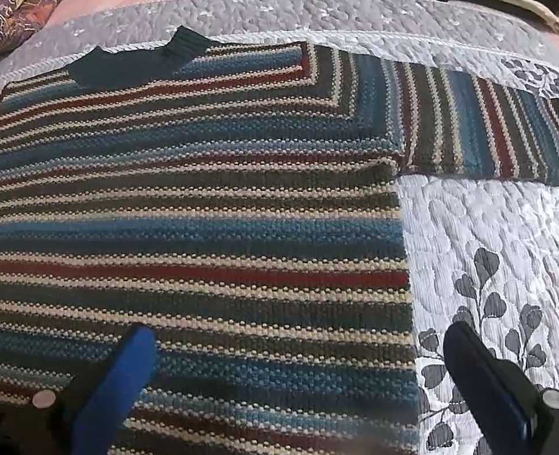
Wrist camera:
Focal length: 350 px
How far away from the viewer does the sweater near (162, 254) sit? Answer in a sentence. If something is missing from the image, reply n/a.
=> Seen from the camera, the sweater near (162, 254) lies at a depth of 0.246 metres.
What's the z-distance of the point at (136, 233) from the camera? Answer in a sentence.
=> The depth of the point at (136, 233) is 0.254 metres.
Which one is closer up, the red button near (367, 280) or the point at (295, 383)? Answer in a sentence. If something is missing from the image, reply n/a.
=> n/a
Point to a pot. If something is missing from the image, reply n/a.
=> n/a
